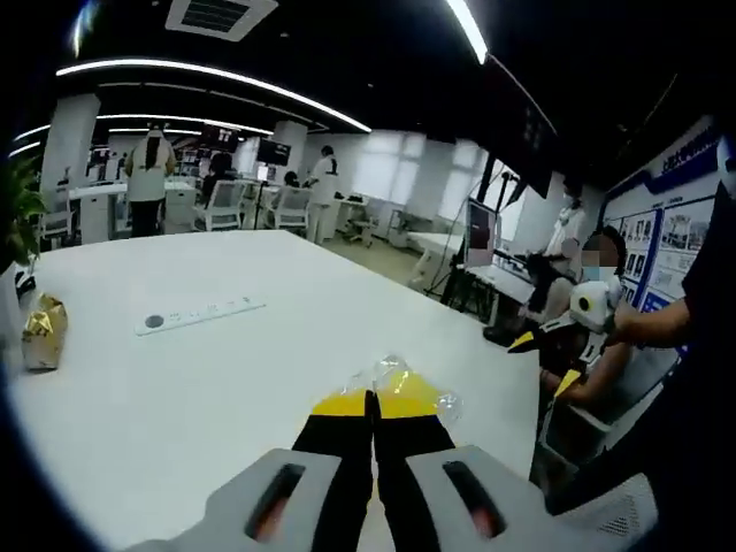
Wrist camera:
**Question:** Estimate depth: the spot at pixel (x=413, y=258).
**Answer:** Close to 469 cm.

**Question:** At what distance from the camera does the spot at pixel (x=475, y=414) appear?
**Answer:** Approximately 32 cm.

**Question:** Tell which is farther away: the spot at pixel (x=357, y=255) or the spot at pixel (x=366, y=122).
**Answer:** The spot at pixel (x=366, y=122) lies farther out.

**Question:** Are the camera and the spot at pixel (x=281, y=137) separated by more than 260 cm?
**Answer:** yes

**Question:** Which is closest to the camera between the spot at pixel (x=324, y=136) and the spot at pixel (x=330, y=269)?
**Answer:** The spot at pixel (x=330, y=269) is closest.

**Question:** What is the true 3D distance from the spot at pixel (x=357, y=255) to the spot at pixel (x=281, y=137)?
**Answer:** I get 441 cm.

